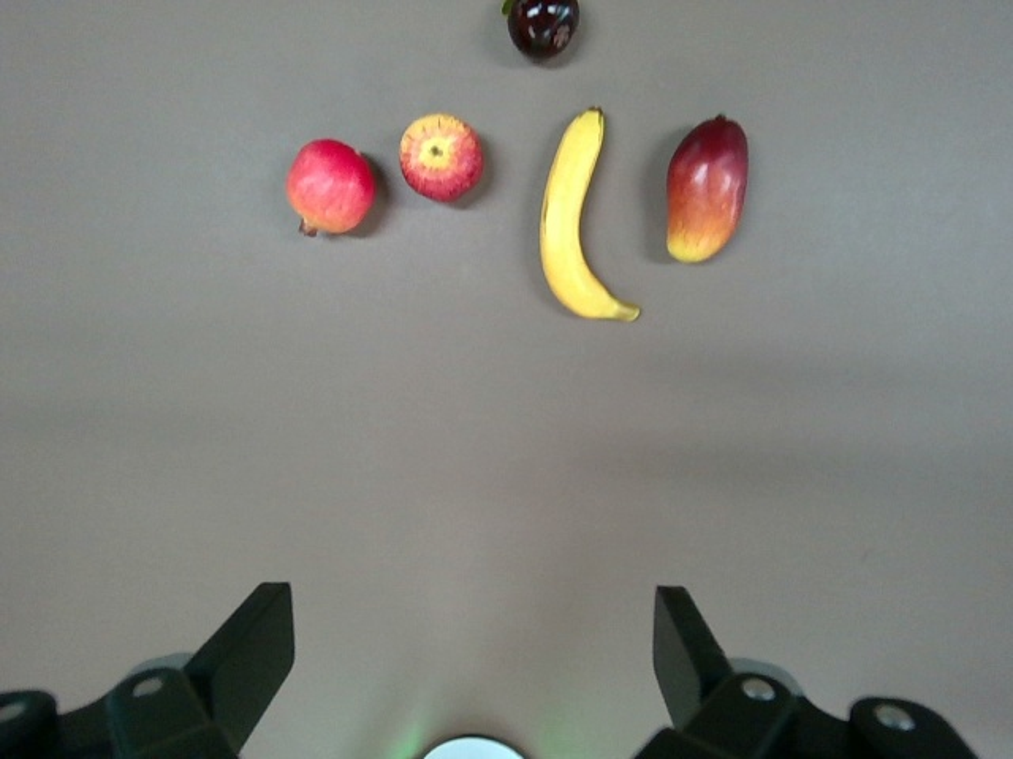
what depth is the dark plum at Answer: 50.5 cm
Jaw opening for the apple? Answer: 7.1 cm
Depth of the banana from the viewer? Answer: 54.3 cm
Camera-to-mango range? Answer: 51.2 cm
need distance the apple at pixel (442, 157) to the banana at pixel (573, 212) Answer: 12.3 cm
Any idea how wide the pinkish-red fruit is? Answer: 7.6 cm
